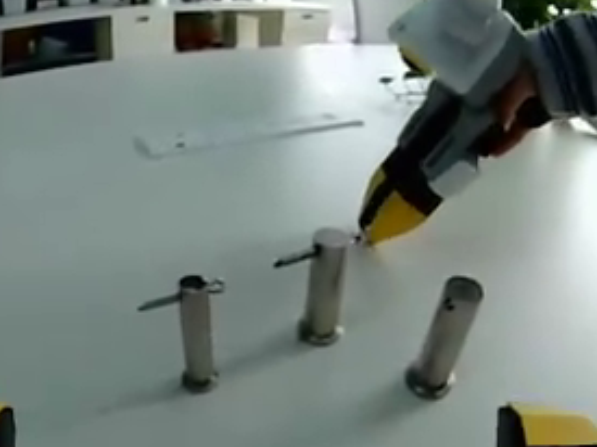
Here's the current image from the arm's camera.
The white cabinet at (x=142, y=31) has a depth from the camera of 267.9 cm.
